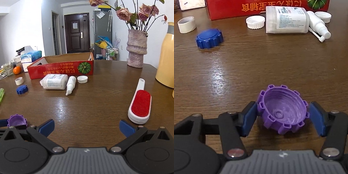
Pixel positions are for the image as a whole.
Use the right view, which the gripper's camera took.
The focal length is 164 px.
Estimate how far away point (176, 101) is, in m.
0.182
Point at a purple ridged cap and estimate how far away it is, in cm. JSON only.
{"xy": [283, 112], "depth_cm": 16.1}
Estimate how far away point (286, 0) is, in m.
0.395
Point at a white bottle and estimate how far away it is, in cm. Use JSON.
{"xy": [287, 20], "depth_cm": 29.8}
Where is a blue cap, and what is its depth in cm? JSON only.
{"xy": [209, 38], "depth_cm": 27.6}
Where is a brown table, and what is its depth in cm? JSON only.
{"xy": [307, 61], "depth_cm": 25.4}
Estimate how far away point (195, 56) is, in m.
0.260
